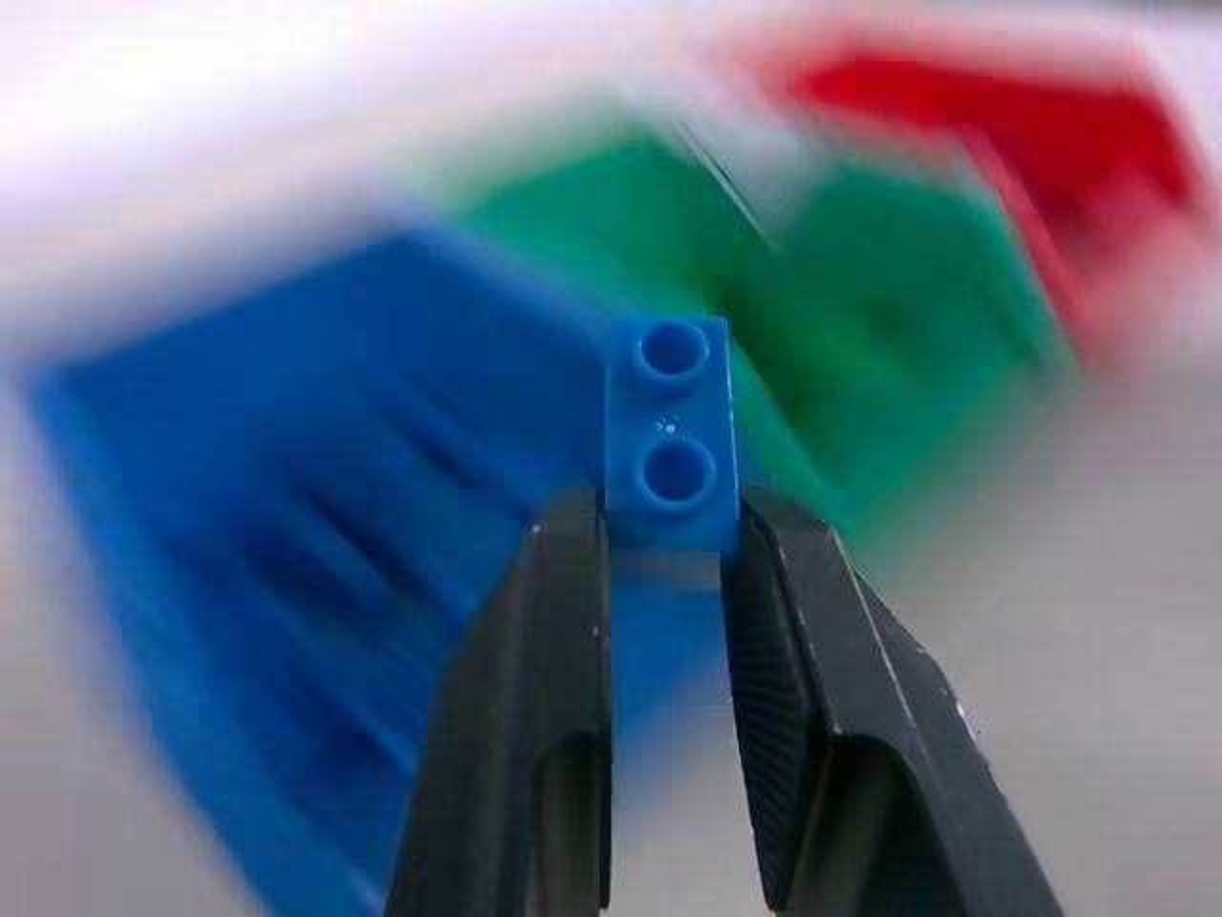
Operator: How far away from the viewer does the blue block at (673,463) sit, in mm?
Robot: Roughly 89 mm.
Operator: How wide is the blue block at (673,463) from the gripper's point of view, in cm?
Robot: Roughly 1.5 cm.
